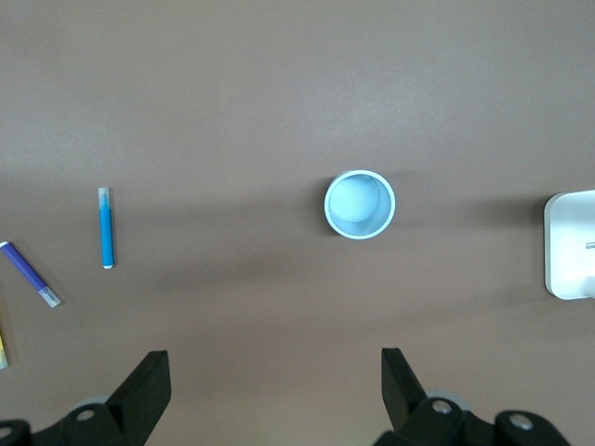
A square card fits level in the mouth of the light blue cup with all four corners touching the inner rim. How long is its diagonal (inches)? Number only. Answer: 3
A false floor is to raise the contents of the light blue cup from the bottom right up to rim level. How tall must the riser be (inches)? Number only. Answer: 4
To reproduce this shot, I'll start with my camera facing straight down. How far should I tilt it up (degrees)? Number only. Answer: 12
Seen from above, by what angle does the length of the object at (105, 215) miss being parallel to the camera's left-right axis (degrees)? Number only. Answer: 89
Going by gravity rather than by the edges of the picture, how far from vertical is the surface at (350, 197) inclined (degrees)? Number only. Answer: 89
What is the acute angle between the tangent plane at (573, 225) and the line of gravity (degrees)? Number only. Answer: 89
